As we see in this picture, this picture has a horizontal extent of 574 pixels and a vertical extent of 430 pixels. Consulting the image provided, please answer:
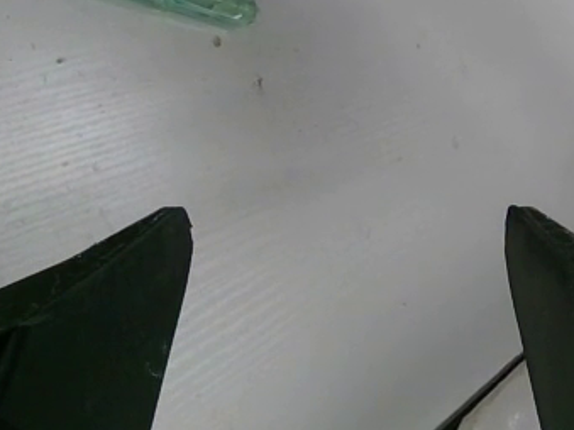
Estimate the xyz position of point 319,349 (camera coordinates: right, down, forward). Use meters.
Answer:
(0.015, 0.058, 0.295)

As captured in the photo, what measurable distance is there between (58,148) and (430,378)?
195 mm

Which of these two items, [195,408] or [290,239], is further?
[290,239]

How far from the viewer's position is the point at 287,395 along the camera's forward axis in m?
0.284

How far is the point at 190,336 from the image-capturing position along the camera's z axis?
0.893ft

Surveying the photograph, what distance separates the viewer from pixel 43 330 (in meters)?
0.091

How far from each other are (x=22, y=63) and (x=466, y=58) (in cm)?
24.4

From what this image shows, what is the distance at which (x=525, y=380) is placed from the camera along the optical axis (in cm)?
34.2

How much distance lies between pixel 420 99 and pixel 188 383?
0.632ft

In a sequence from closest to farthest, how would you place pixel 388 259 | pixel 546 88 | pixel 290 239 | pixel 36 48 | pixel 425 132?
pixel 36 48 < pixel 290 239 < pixel 388 259 < pixel 425 132 < pixel 546 88

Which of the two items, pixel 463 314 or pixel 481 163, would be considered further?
pixel 481 163

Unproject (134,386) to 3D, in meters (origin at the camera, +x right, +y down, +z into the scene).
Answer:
(-0.026, 0.030, 0.124)

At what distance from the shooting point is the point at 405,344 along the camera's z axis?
1.038 feet

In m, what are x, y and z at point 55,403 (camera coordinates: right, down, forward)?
(-0.031, 0.025, 0.095)

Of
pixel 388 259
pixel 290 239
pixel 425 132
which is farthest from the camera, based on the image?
pixel 425 132

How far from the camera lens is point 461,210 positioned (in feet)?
1.157

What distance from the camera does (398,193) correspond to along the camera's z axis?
13.25 inches

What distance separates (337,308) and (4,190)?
14.5cm

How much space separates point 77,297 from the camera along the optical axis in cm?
10.1

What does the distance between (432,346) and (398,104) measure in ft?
0.416

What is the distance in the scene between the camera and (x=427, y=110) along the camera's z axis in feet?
1.177

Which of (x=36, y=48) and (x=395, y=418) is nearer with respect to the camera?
(x=36, y=48)

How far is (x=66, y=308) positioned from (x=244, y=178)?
204 mm
